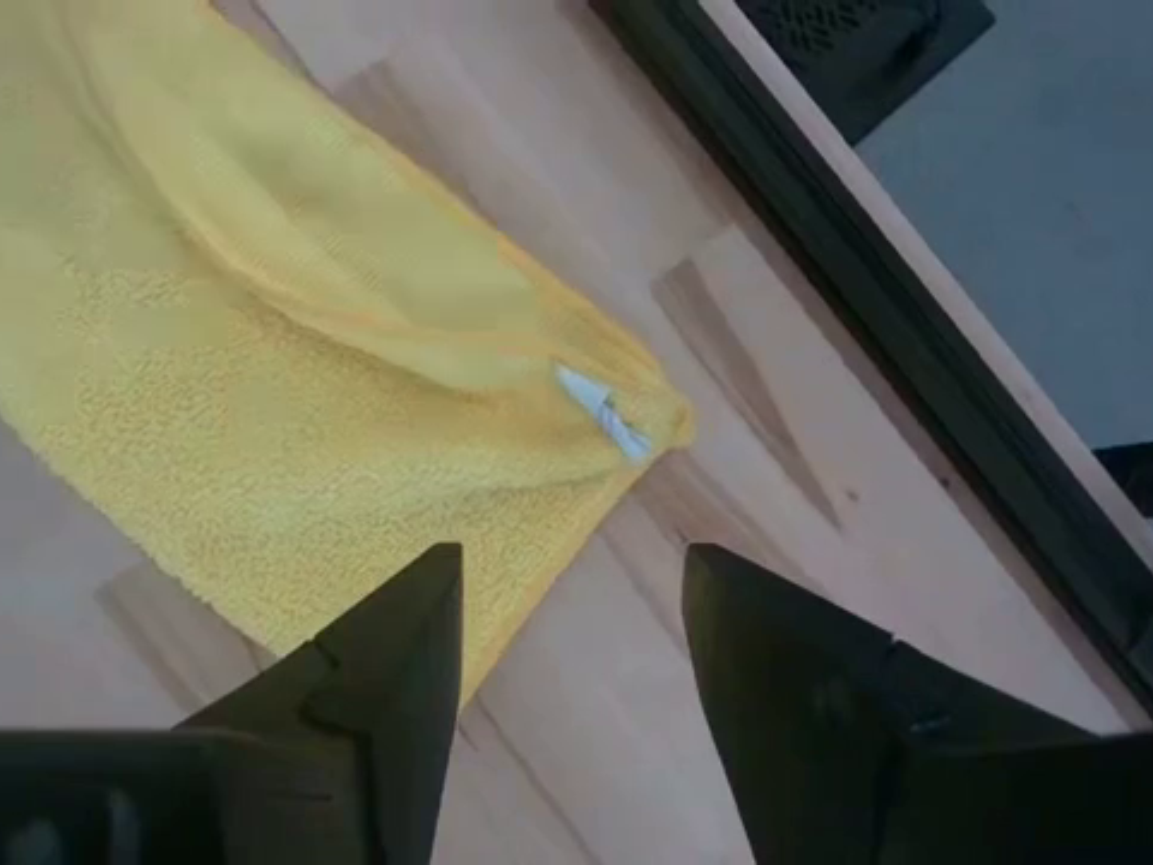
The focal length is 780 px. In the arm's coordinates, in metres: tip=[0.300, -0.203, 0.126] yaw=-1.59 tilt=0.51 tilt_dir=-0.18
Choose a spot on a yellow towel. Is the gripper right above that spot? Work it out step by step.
Yellow towel: at (282, 356)
Where the gripper would land: (494, 560)
Gap right in the image ~ -0.068 m
Gap up in the image ~ 0.064 m
Image right, in the arm's axes = (cos(yaw), sin(yaw)) = (cos(-1.59), sin(-1.59)) = (-0.019, -1.000)
Image up, in the arm's axes = (-sin(yaw), cos(yaw)) = (1.000, -0.019)
Move = gap right * image right + gap up * image up = -0.068 * (-0.019, -1.000) + 0.064 * (1.000, -0.019) = (0.065, 0.067) m
Target = tip + move = (0.300, -0.203) + (0.065, 0.067) = (0.365, -0.136) m
Distance to move = sqrt(0.065**2 + 0.067**2) = 0.093 m
Lined up (within 0.02 m)? 0.093 >= 0.02, so no
